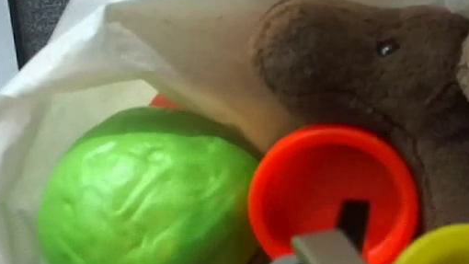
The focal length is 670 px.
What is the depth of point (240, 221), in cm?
21.0
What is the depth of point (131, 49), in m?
0.202
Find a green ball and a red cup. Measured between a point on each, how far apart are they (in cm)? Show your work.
Green ball: pixel (142, 214), depth ≈ 20.4 cm
Red cup: pixel (329, 166), depth ≈ 20.2 cm
Difference across the image ≈ 5.9 cm
Depth difference = 20.4 − 20.2 = 0.2 cm
Distance = √(difference across the image² + depth difference²) = √(5.9² + 0.2²) = 5.9 cm
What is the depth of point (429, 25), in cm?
18.8
